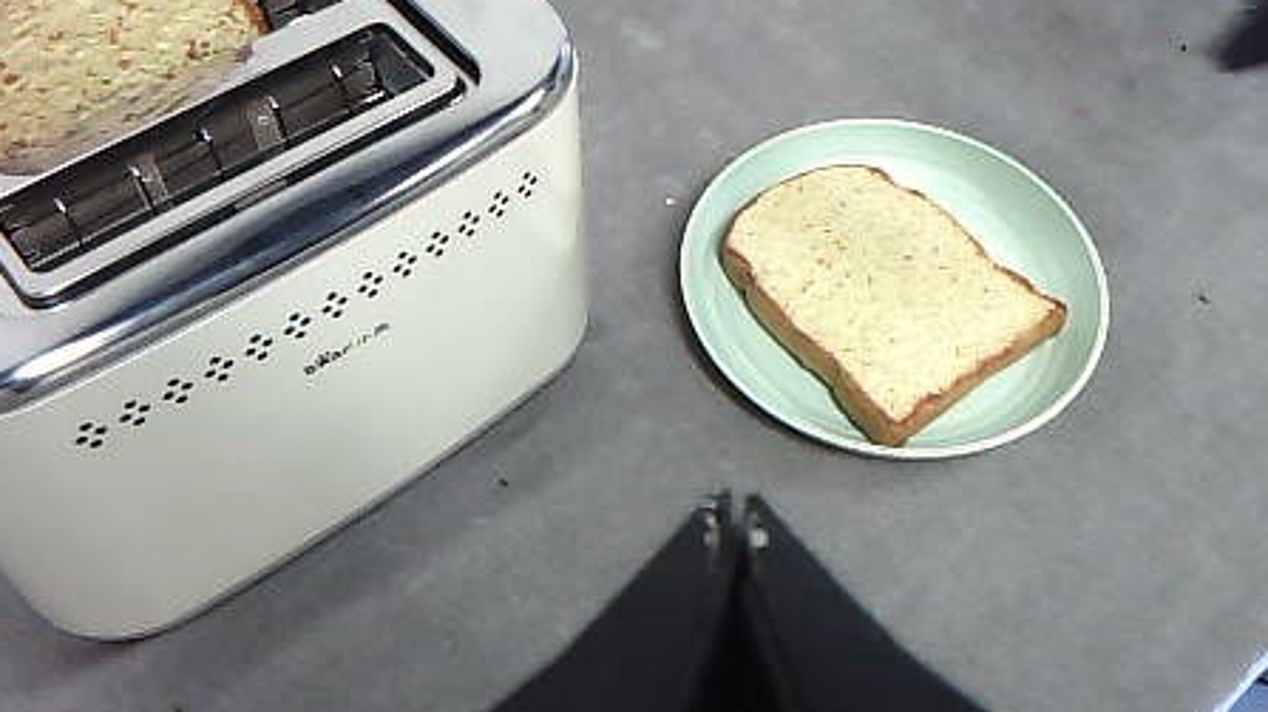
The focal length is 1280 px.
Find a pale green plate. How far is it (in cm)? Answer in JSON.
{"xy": [1005, 205], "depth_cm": 65.8}
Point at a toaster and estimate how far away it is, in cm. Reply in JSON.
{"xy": [160, 356], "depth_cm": 38.3}
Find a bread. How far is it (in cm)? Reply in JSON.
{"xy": [846, 262], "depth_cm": 60.7}
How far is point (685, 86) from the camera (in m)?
0.704
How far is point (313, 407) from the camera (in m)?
0.448
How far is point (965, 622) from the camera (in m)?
0.520
